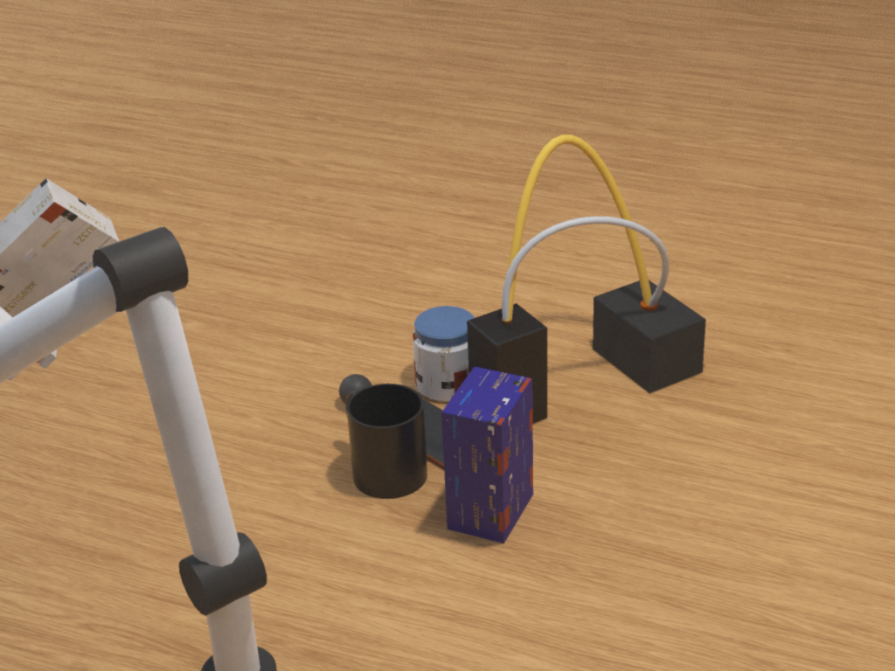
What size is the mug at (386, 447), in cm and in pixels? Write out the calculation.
Actual size ≈ 13.4 cm
Endpoints: (383, 383), (390, 498)
Size in the image = √((390 − 383)² + (498 − 383)²) = 115 px
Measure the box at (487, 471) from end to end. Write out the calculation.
Actual size ≈ 18.6 cm
Endpoints: (487, 370), (487, 538)
Size in the image = 538 − 370 = 168 px
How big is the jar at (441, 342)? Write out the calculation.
Actual size ≈ 11.9 cm
Endpoints: (435, 400), (445, 306)
Size in the image = √((445 − 435)² + (400 − 306)²) = 95 px
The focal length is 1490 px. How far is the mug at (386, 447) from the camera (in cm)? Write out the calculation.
Distance = focal length × actual size ÷ size in the image = 1490 × 13.4 ÷ 115 = 173.6 cm
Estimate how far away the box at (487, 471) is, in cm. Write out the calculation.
Distance = focal length × actual size ÷ size in the image = 1490 × 18.6 ÷ 168 = 165.0 cm
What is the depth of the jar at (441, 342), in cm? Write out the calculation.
Distance = focal length × actual size ÷ size in the image = 1490 × 11.9 ÷ 95 = 186.6 cm
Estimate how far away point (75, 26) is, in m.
3.034
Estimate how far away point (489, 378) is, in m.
1.625
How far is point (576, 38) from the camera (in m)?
2.876
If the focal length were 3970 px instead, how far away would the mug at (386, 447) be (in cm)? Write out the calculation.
Distance = focal length × actual size ÷ size in the image = 3970 × 13.4 ÷ 115 = 462.6 cm
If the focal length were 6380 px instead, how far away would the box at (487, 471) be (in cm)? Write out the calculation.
Distance = focal length × actual size ÷ size in the image = 6380 × 18.6 ÷ 168 = 706.4 cm
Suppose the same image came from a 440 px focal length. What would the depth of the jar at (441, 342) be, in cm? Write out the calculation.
Distance = focal length × actual size ÷ size in the image = 440 × 11.9 ÷ 95 = 55.1 cm
